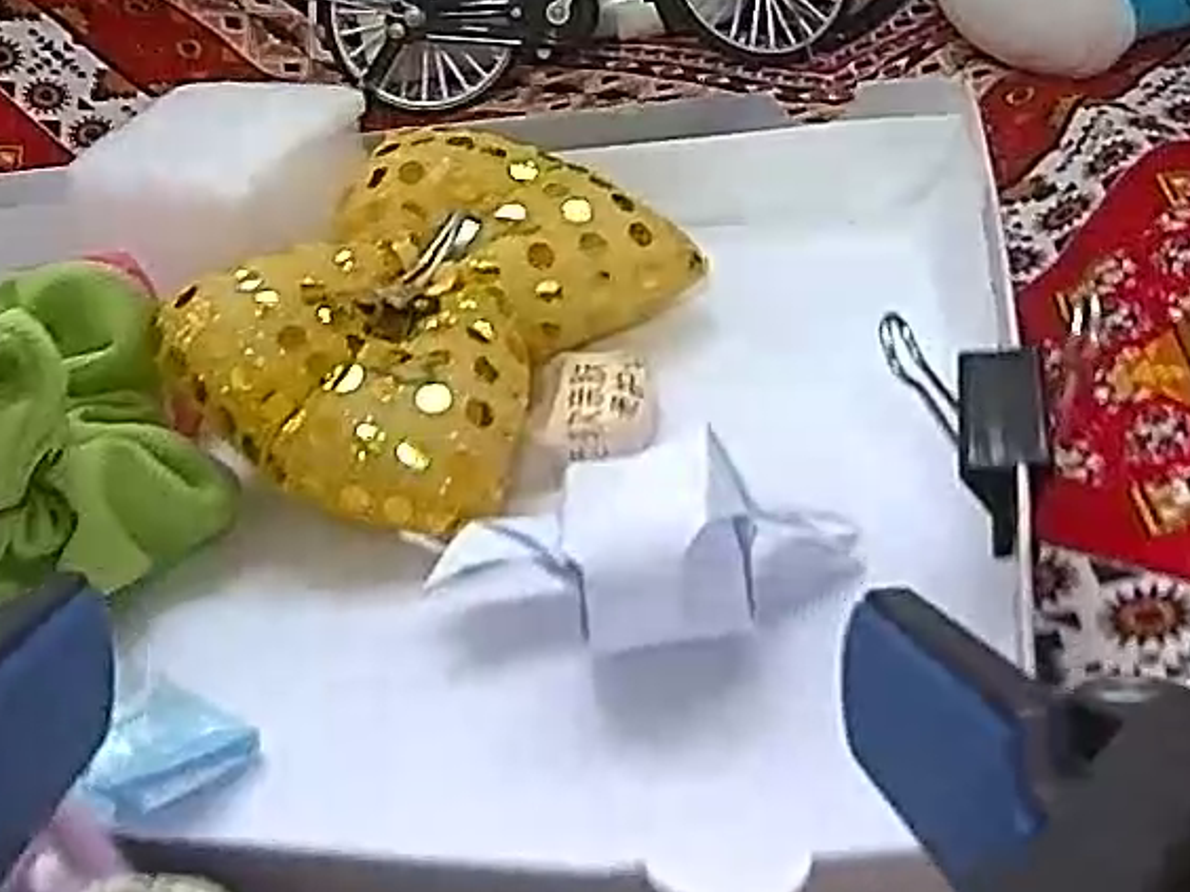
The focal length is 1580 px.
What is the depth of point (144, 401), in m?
0.316
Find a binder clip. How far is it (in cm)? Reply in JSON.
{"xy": [996, 401], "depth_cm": 24.7}
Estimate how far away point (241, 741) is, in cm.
25.1
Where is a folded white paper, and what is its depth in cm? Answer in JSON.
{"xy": [648, 549], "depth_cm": 24.2}
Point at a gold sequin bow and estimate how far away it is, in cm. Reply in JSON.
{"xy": [427, 317], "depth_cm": 31.8}
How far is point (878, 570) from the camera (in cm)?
26.1
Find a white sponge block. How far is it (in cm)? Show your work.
Pixel: (226, 159)
Edge pixels: (73, 231), (362, 118)
Apparent span = sqrt((362 - 73)^2 + (231 - 118)^2) = 310 px
Actual span ≈ 7.4 cm
Depth = focal length * actual span / apparent span = 1580 * 7.4 / 310 = 37.7 cm
